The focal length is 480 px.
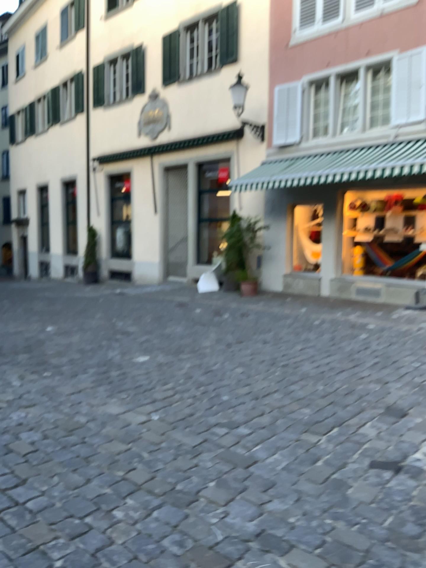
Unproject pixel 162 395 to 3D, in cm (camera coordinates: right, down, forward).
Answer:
(-40, 94, 382)

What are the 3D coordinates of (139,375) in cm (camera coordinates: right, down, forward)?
(-66, 88, 434)

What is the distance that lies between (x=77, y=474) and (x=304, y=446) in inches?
53.3

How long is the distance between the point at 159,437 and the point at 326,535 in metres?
1.26

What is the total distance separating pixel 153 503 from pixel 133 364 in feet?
8.14

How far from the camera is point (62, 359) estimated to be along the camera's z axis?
4.73m

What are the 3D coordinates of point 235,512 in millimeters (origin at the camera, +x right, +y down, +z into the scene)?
(108, 1091, 2221)

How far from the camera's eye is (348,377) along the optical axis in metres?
4.40

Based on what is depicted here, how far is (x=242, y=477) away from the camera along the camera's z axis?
256 centimetres

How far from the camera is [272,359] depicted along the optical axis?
196 inches

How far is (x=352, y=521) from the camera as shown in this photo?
86.2 inches

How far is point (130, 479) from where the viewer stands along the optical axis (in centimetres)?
249

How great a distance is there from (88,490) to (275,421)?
56.1 inches

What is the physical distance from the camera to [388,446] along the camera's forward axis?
297 centimetres

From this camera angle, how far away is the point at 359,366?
478 cm

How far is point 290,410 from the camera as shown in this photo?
3.55 meters

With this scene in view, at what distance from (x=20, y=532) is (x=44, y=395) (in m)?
1.79
